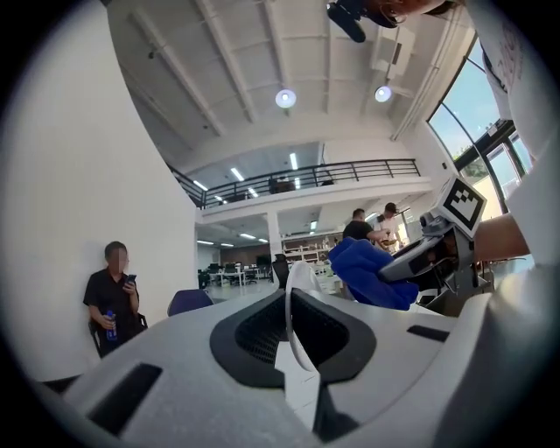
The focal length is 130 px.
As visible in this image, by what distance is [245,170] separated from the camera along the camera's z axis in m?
6.133

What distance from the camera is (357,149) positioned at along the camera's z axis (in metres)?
4.079

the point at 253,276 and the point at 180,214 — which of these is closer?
the point at 180,214

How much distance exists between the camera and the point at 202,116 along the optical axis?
3559 mm

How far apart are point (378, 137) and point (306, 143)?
9.622 feet

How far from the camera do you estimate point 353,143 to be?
4.169m

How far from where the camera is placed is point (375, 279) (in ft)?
0.532

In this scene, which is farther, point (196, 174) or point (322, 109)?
point (196, 174)

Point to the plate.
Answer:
(304, 277)

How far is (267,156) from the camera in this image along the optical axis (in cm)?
544.5

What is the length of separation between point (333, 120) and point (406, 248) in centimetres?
589.8

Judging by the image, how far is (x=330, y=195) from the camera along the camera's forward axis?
3.522 metres

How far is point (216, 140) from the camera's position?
462.7 centimetres

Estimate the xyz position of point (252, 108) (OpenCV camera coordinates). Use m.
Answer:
(-1.168, -4.191, 3.775)

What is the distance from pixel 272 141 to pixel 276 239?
141.19 inches

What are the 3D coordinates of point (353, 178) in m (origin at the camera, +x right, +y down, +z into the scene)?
(2.203, -1.449, 3.821)

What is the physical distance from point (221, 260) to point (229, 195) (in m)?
4.182

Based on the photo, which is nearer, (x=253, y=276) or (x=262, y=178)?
(x=262, y=178)
